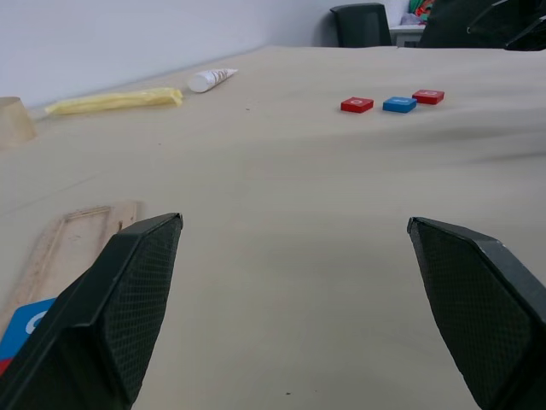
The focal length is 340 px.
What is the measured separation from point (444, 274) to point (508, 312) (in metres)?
0.022

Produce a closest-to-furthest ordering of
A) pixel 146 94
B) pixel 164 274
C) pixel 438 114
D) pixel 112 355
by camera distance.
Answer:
pixel 112 355, pixel 164 274, pixel 438 114, pixel 146 94

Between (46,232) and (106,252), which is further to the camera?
(46,232)

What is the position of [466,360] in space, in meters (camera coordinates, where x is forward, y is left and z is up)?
(0.073, -0.043, -0.034)

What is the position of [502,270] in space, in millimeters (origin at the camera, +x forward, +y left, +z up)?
(66, -46, -13)

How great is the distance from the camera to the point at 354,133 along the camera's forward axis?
37.6 cm

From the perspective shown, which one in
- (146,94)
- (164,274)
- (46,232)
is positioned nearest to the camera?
(164,274)

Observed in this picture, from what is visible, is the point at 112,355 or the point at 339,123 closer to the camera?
the point at 112,355

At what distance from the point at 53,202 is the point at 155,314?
28.9 centimetres

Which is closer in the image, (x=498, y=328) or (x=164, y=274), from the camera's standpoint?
(x=498, y=328)

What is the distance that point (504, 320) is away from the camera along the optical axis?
6.2 cm

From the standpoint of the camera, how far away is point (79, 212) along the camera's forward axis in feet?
0.936

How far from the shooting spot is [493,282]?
0.213ft

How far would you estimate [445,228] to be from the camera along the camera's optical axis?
8.4cm

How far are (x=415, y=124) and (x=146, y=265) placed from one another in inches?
14.86

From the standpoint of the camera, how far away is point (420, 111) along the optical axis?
0.415 meters

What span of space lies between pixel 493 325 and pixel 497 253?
0.59 inches

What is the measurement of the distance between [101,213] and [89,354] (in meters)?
0.251

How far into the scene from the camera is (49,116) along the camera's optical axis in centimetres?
58.5

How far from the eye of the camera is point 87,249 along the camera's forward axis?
24.0 centimetres

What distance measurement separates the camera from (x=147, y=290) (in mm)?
73

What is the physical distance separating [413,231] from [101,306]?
0.284 ft

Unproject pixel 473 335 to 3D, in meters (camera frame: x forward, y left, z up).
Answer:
(0.071, -0.043, -0.028)
